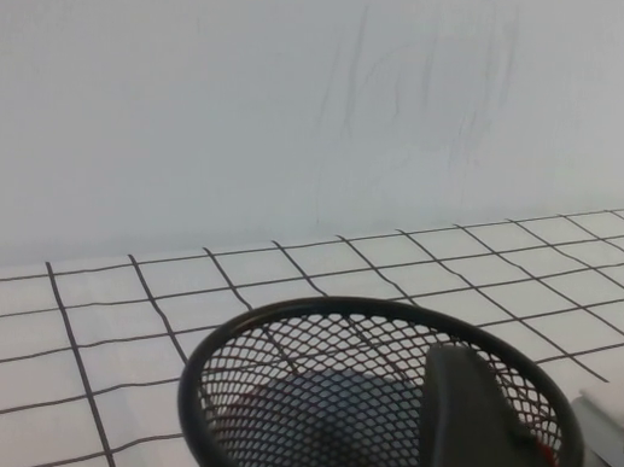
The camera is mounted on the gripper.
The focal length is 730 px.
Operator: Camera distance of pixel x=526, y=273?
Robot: 48.6 centimeters
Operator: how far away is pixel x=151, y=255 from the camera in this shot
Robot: 46.5 centimeters
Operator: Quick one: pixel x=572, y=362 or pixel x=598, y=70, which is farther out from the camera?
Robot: pixel x=598, y=70
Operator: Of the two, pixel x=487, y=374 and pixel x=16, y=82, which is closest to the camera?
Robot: pixel x=487, y=374
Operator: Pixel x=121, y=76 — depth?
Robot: 41.4 centimeters
